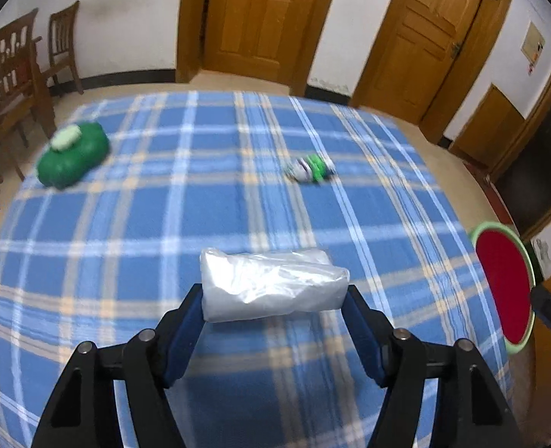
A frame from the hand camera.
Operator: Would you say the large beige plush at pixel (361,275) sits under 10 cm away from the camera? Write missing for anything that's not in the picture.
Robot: missing
Operator: Please compute the straight-line distance between point (169,371) and point (244,390).
Robot: 7.5 cm
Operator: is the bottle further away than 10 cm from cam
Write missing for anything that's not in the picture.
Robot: missing
Operator: Find the crumpled green-and-white wrapper and give the pixel. Write missing for anything that's not in the picture.
Robot: (311,169)
Operator: What's the distance between point (318,45) and the blue checked tablecloth at pixel (211,211)? Write missing for anything that's not in the picture.
Robot: 163.1 cm
